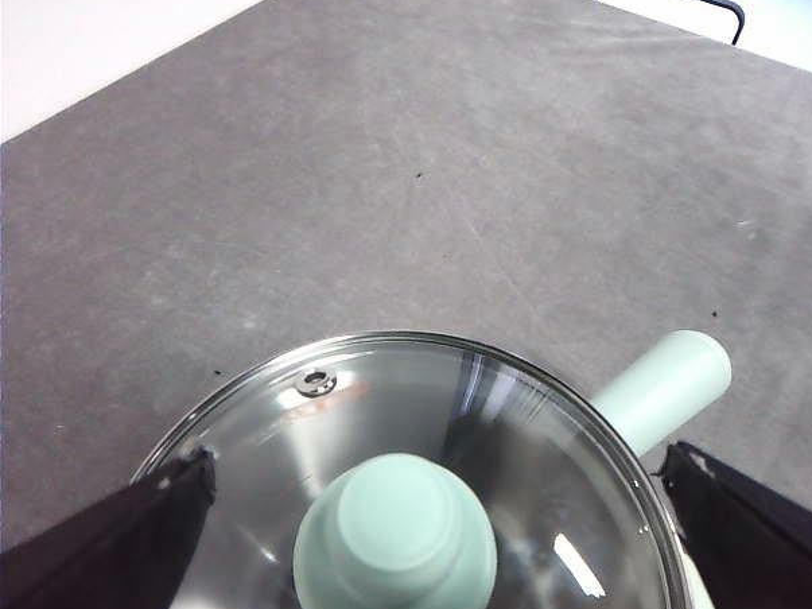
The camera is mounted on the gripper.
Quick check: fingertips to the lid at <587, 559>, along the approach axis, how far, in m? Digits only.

0.04

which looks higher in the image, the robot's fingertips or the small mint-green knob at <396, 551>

the robot's fingertips

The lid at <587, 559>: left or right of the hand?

right

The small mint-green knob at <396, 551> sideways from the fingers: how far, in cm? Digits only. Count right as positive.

-1

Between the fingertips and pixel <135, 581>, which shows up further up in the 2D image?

the fingertips

